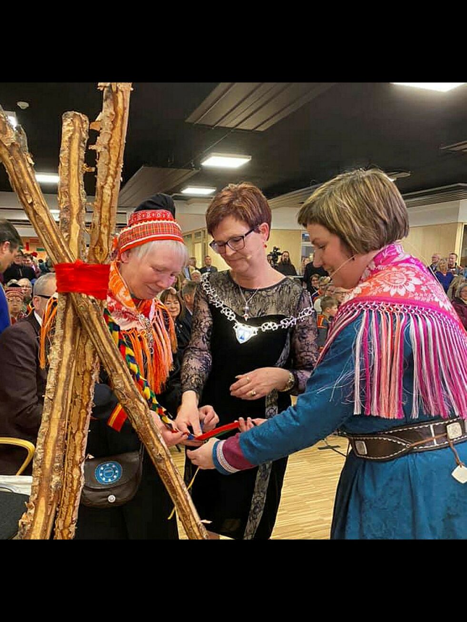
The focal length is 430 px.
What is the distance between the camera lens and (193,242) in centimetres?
970

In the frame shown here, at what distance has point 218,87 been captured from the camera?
3.10m

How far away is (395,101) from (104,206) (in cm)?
390

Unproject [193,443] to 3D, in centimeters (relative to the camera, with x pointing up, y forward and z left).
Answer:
(-28, 91, 8)

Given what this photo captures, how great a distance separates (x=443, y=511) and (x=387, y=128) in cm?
454

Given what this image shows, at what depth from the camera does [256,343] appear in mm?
1138

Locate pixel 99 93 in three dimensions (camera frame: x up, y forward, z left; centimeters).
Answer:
(151, 300, 93)

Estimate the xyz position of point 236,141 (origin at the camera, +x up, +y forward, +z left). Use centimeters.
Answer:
(204, 520, -4)

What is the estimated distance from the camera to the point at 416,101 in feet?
12.3

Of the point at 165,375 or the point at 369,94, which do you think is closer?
the point at 165,375

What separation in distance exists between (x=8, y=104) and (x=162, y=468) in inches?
170

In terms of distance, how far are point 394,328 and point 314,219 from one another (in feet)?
0.83

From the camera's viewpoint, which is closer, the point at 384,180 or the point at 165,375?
the point at 384,180

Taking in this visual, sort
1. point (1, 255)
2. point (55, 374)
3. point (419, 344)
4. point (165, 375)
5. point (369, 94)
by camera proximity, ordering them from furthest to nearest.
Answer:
point (369, 94) → point (1, 255) → point (165, 375) → point (419, 344) → point (55, 374)

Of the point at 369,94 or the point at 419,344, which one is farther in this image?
the point at 369,94

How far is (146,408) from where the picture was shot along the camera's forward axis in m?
0.61

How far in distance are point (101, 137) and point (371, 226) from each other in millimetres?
474

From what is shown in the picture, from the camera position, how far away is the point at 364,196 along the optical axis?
77 cm

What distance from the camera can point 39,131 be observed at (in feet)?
15.4

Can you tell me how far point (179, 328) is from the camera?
2062mm

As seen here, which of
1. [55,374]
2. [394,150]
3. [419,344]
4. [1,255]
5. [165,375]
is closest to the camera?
[55,374]

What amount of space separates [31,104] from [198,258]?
6523 millimetres

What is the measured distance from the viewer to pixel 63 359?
59 cm
